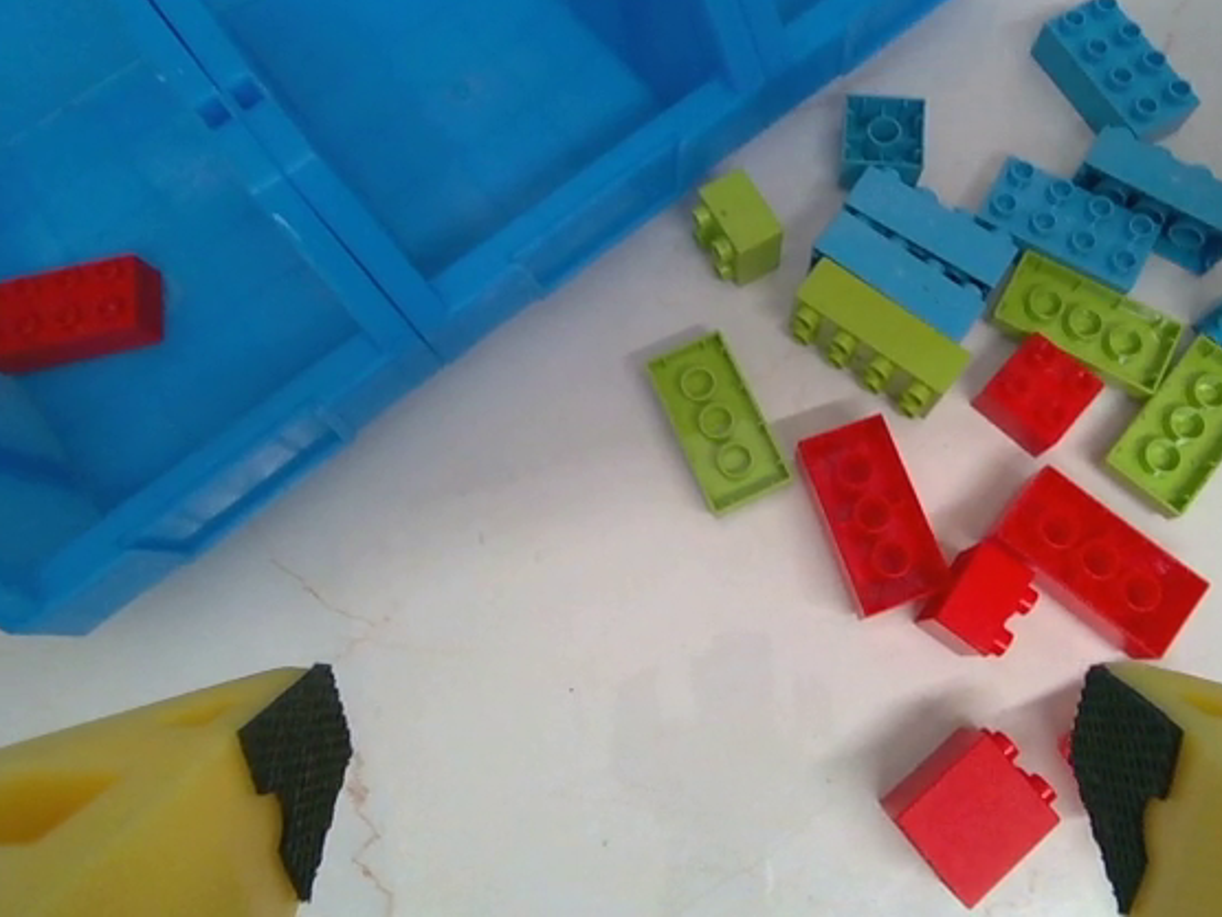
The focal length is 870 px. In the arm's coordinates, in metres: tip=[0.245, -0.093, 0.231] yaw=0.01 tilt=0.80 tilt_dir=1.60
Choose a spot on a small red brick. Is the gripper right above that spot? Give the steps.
Small red brick: at (970, 812)
Going straight down, the gripper lands at: (720, 704)
Gap right in the picture ≈ 0.075 m
Gap up in the picture ≈ -0.032 m
Picture right, in the arm's axes = (cos(yaw), sin(yaw)) = (cos(0.01), sin(0.01)) = (1.000, 0.010)
Picture up, in the arm's axes = (-sin(yaw), cos(yaw)) = (-0.010, 1.000)
Move = gap right × picture right + gap up × picture up = 0.075 × (1.000, 0.010) + (-0.032) × (-0.010, 1.000) = (0.075, -0.031) m
New position = tip + move = (0.245, -0.093) + (0.075, -0.031) = (0.320, -0.124) m
Length of the move = √(0.075² + (-0.031)²) = 0.081 m
Lined up (within 0.02 m)? 0.081 ≥ 0.02, so no
